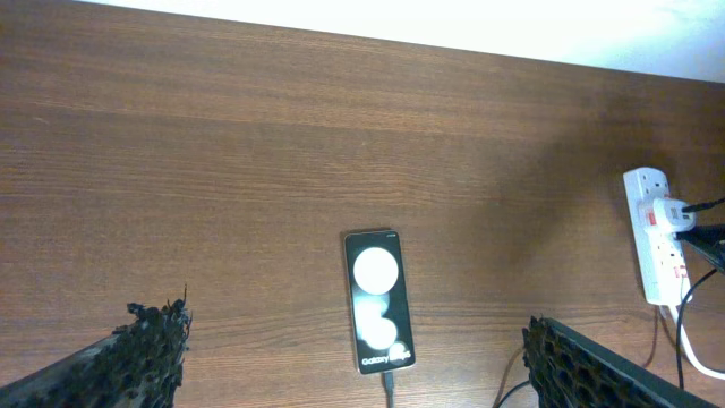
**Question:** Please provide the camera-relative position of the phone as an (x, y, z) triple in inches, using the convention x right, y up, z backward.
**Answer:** [0.7, -3.5, -18.0]

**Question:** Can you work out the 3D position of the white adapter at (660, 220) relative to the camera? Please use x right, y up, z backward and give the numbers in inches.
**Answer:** [16.7, -0.9, -20.4]

